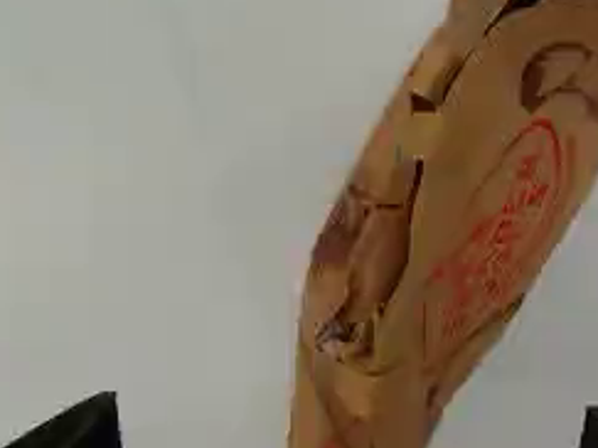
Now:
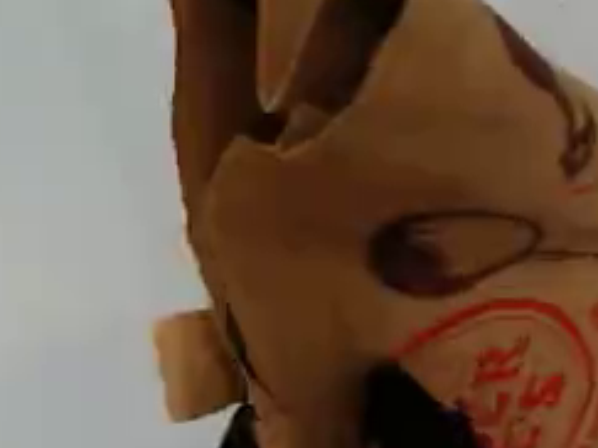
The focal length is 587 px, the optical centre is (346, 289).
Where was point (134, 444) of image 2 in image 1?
[177, 276]
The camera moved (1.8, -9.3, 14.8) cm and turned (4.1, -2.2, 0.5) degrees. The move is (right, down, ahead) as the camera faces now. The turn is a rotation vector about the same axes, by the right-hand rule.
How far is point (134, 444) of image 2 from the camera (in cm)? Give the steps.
In image 1: (177, 276)
Lens distortion: small
Without the rotation = (177, 276) rotated by (-4.1, 2.2, -0.5) degrees = (201, 319)
Shift in y = 319 - 444 = -125 px
Pixels from centre = 319 - 289 = 30 px
Depth = (focal length · move down - pixels from centre · move ahead) / shift = (587 · (-9.3) - 30 · 14.8) / (-125) = (-5459.1 - 444) / (-125) = -5903.1 / (-125) = 47.2 cm
